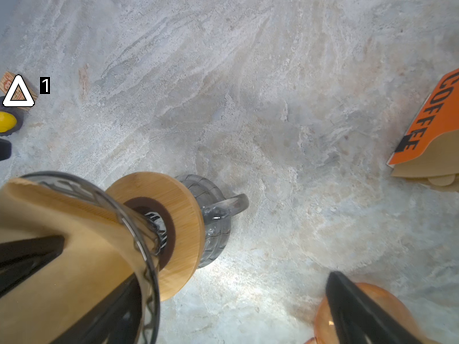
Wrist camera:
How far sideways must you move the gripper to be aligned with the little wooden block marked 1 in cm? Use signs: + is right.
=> -35.0
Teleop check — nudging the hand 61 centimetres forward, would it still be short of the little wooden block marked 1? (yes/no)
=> no
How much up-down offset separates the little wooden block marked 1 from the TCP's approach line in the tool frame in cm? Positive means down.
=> -5.8
